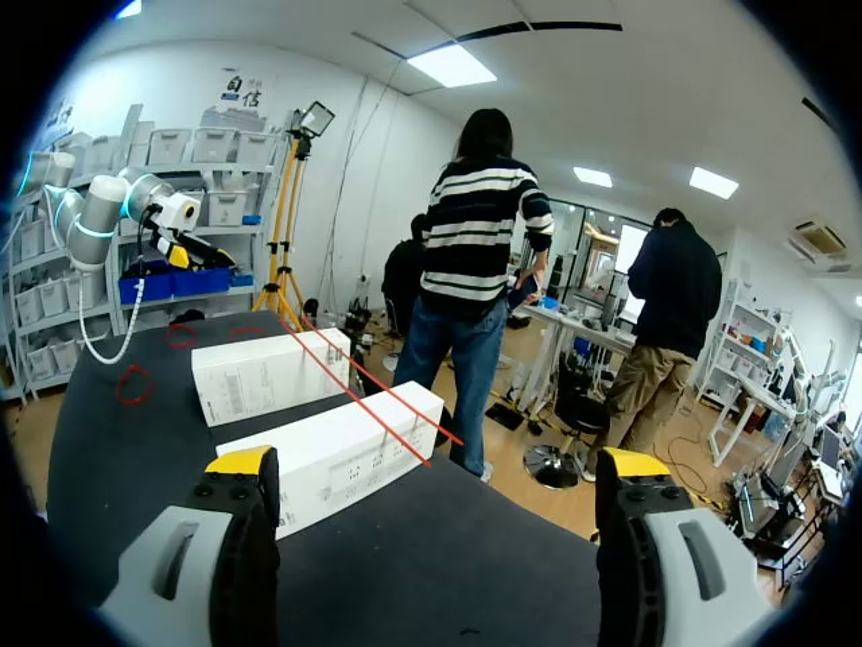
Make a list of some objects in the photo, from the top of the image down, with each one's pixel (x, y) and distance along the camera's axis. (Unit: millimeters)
white storage bin: [253, 147], 1270 mm
white storage bin: [225, 208], 1226 mm
yellow tripod: [274, 294], 1854 mm
white desk: [560, 332], 1712 mm
white cardboard box: [233, 382], 337 mm
white cardboard box: [330, 460], 241 mm
black stool: [552, 467], 1378 mm

